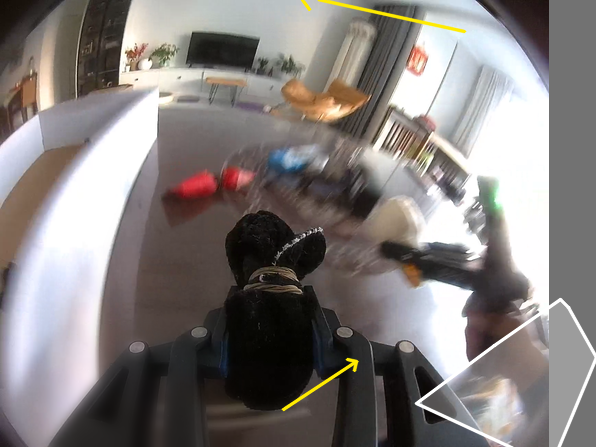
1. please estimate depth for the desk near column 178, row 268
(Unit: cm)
17.8
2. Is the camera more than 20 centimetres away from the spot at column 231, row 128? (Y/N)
Y
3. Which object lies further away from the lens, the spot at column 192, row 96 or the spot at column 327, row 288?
spot at column 192, row 96
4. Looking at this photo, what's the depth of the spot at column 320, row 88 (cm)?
232.2
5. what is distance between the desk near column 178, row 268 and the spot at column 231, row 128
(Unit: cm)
34.5
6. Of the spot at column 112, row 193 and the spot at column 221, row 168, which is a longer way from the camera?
spot at column 221, row 168
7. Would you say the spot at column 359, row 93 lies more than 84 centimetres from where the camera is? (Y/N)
Y
